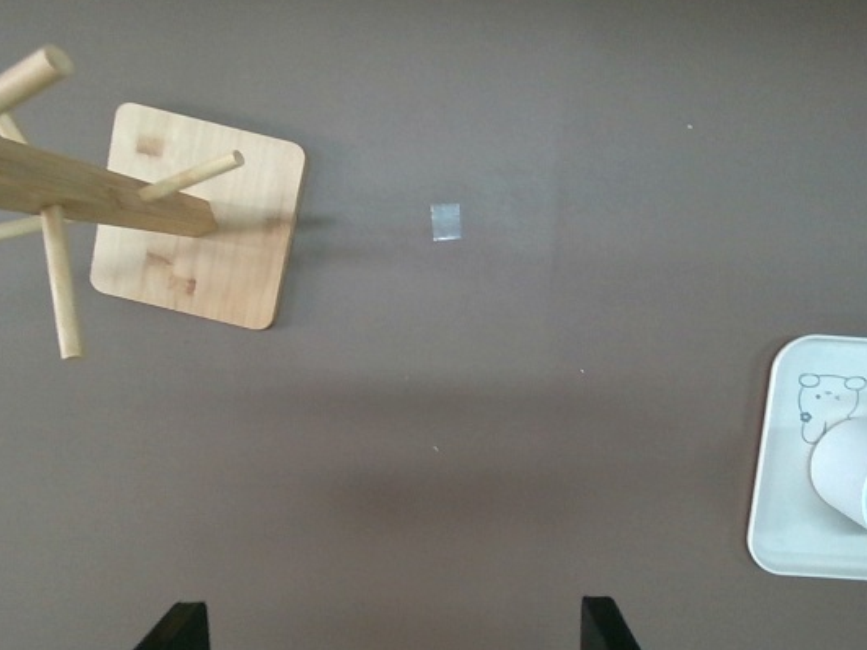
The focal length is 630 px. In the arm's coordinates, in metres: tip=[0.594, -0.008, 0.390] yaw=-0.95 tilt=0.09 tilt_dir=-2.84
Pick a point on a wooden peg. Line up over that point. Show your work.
Wooden peg: at (228, 163)
Where the gripper would land: (439, 369)
Gap right in the picture ≈ -0.118 m
Gap up in the picture ≈ 0.153 m
Picture right, in the arm's axes = (cos(yaw), sin(yaw)) = (cos(-0.95), sin(-0.95)) = (0.582, -0.813)
Picture up, in the arm's axes = (-sin(yaw), cos(yaw)) = (0.813, 0.582)
Move = gap right × picture right + gap up × picture up = -0.118 × (0.582, -0.813) + 0.153 × (0.813, 0.582) = (0.056, 0.185) m
Goal = tip + move = (0.594, -0.008) + (0.056, 0.185) = (0.650, 0.177) m
Length of the move = √(0.056² + 0.185²) = 0.193 m
Lined up before the move (within 0.02 m)? 0.193 ≥ 0.02, so no
